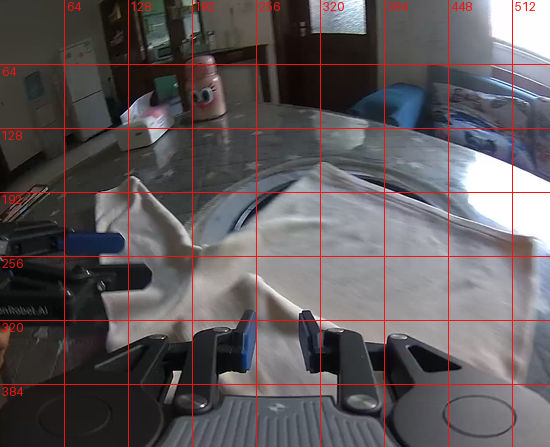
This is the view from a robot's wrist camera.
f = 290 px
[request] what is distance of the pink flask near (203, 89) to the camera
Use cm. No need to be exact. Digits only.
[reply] 58
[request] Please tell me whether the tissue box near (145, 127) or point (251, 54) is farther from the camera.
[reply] point (251, 54)
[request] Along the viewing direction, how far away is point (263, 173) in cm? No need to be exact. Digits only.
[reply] 38
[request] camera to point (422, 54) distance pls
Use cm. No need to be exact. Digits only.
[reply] 145
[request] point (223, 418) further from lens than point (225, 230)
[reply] no
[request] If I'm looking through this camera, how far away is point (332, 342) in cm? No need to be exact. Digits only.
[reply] 9
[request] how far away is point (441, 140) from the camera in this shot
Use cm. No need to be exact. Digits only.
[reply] 46
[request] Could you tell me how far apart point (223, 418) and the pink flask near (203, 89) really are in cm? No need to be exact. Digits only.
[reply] 65
